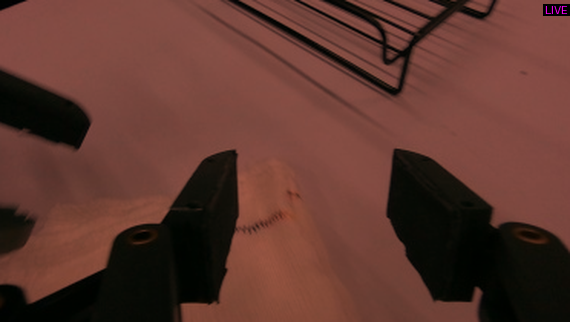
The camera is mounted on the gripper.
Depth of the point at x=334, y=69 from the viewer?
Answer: Depth: 22.8 centimeters.
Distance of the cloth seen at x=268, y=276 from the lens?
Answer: It's roughly 15.2 centimeters from the lens.
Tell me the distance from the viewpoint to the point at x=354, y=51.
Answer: About 23.7 centimeters.
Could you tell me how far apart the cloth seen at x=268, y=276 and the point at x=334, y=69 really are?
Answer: Roughly 14.5 centimeters in a straight line.
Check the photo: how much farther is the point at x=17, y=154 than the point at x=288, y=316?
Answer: Around 7.2 centimeters, I think.
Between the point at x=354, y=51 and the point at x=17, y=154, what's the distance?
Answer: ~23.5 centimeters
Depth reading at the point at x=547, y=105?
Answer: Roughly 19.3 centimeters from the viewpoint.
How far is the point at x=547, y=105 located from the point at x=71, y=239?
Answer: I'd say 27.6 centimeters.
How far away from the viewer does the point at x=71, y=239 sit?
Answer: Its depth is about 17.3 centimeters.
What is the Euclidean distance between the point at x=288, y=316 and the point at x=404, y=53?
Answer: They're about 14.5 centimeters apart.
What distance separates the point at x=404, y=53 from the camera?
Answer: Looks like 18.0 centimeters.
